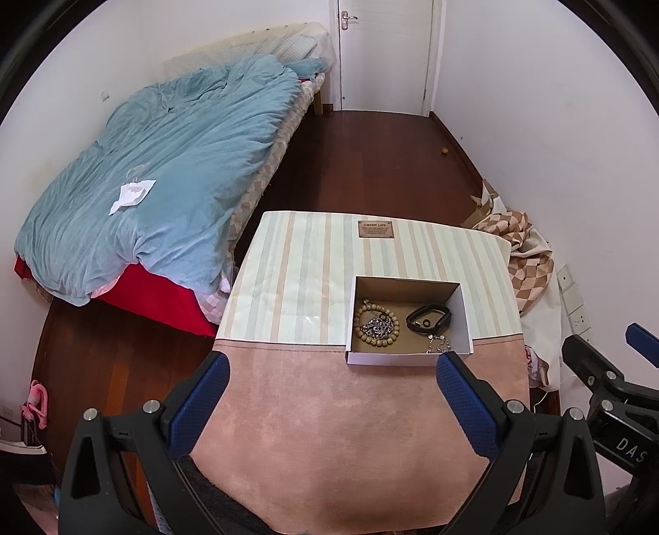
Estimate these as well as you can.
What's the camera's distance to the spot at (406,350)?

38.5 cm

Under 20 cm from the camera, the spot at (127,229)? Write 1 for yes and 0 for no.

0

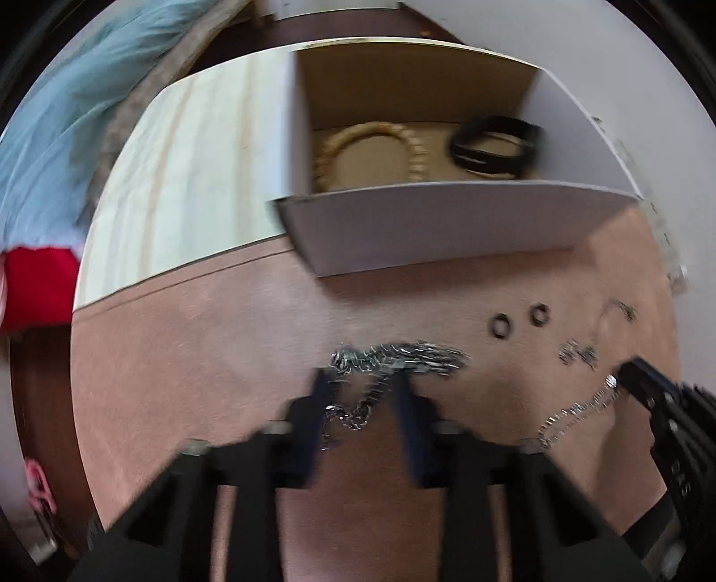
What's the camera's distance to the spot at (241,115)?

17.6 cm

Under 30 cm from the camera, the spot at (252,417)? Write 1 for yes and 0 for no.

1

